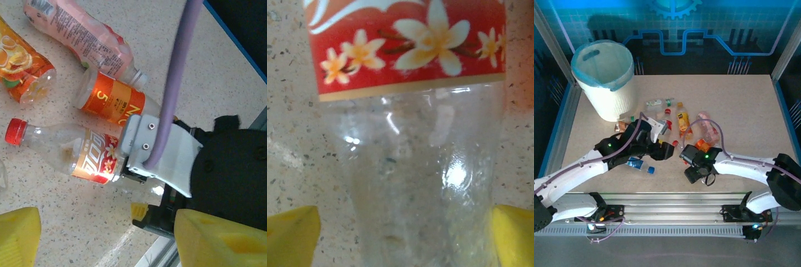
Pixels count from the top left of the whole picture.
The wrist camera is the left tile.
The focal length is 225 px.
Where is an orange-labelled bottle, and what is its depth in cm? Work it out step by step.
Position in the image: (112, 100)
Endpoints: (107, 121), (125, 84)
Size in pixels = sqrt((125 - 107)**2 + (121 - 84)**2) = 41 px
Physical size ~ 5.5 cm
Depth = focal length * physical size / size in pixels = 225 * 5.5 / 41 = 30.2 cm
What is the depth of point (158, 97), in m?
0.400
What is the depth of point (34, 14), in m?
0.312
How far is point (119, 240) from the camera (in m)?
0.292
